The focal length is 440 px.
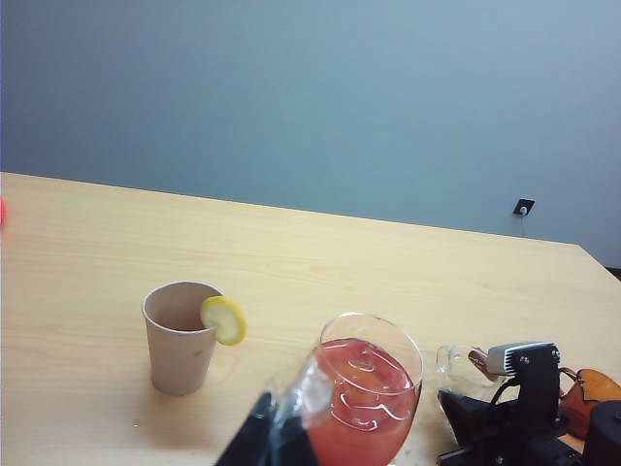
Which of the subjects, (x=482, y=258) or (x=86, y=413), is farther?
(x=482, y=258)

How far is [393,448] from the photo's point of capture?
25.2 centimetres

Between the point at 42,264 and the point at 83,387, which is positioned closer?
the point at 83,387

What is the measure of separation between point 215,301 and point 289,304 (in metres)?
0.21

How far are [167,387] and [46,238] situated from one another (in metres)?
0.31

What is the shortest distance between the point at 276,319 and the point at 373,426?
33.5 cm

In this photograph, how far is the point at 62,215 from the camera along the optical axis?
652 mm

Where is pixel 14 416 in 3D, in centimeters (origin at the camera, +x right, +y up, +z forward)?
(-26.5, -15.8, 38.2)

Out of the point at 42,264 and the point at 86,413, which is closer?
the point at 86,413

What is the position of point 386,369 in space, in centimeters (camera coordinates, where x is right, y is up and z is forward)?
(4.1, -8.2, 26.7)

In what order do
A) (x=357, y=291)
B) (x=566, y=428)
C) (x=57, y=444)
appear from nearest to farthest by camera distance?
(x=57, y=444) < (x=566, y=428) < (x=357, y=291)

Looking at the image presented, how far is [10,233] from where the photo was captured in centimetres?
59.0

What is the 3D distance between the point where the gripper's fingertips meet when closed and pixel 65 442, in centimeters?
37.2

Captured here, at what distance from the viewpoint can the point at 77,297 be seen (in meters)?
0.52

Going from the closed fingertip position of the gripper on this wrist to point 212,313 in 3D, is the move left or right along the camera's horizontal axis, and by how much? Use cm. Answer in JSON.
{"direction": "left", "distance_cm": 8.6}

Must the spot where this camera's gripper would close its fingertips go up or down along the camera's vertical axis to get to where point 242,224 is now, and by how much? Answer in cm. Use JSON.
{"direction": "up", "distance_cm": 5.4}

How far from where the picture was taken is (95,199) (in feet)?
2.33

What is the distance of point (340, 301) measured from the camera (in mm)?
625

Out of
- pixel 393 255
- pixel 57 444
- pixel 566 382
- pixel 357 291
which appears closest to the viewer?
pixel 57 444

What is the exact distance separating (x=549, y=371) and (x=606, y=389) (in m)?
0.18

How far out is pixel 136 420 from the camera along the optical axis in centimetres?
40.5

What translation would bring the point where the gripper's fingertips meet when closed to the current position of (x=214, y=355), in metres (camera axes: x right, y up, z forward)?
(-0.106, -0.097, 0.395)

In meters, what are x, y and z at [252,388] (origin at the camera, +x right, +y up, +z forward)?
(-0.069, -0.162, 0.463)

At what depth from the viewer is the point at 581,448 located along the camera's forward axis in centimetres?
49.4

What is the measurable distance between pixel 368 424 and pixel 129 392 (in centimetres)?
28.6

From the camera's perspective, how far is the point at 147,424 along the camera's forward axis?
1.326 feet

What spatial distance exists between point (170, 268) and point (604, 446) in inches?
20.05
